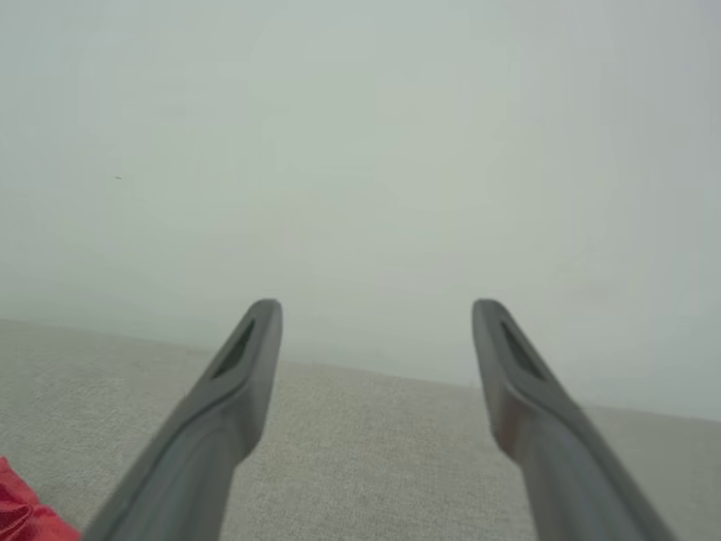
Prompt: what's the real distance the spot at pixel (94, 26) to the spot at pixel (208, 528)
No need to be exact.
Response: 75 centimetres

Prompt: depth from camera for the spot at pixel (696, 233)
No need to be exact.
Response: 53 centimetres

Prompt: Determine whether the spot at pixel (208, 528) is positioned at a distance of less than 13 centimetres from the camera. Return a boolean.
Response: true

Prompt: depth of the spot at pixel (686, 240)
No need to be exact.
Response: 53 centimetres

Prompt: What's nearer the camera in this picture, the spot at pixel (396, 15) or the spot at pixel (94, 26)?
Response: the spot at pixel (396, 15)

Prompt: Need depth of the spot at pixel (56, 498) from the camera. No need to be exact.
Response: 31 centimetres

